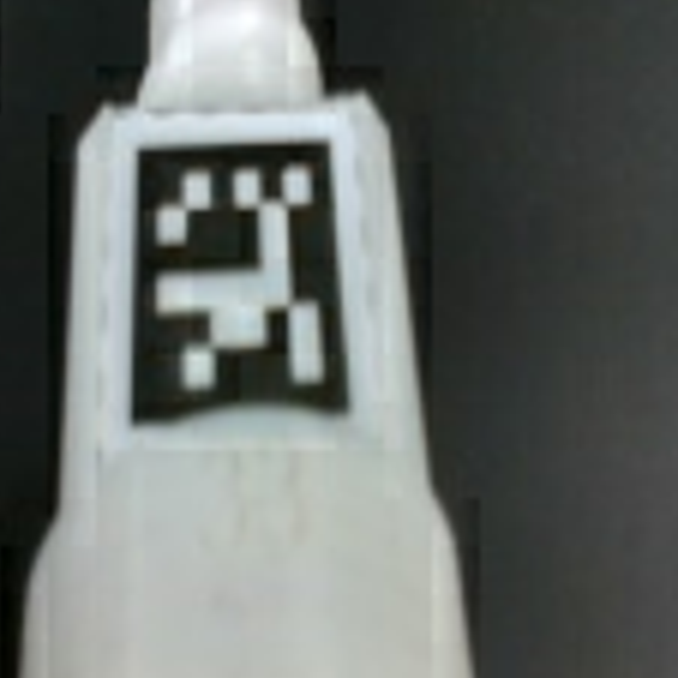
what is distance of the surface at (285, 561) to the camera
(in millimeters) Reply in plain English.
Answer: The surface at (285, 561) sits 73 millimeters from the camera.
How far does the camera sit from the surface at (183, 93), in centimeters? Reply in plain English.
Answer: The distance from the camera to the surface at (183, 93) is 10.7 centimeters.
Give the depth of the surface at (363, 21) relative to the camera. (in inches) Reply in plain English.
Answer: The surface at (363, 21) appears at a camera distance of 5.7 inches.
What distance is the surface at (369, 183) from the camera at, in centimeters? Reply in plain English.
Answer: The surface at (369, 183) lies at roughly 9.5 centimeters from the camera.
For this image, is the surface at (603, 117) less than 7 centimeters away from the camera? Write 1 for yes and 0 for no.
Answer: 0
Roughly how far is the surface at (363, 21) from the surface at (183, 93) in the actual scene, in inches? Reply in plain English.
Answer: The 3D distance between the surface at (363, 21) and the surface at (183, 93) comes to 1.7 inches.
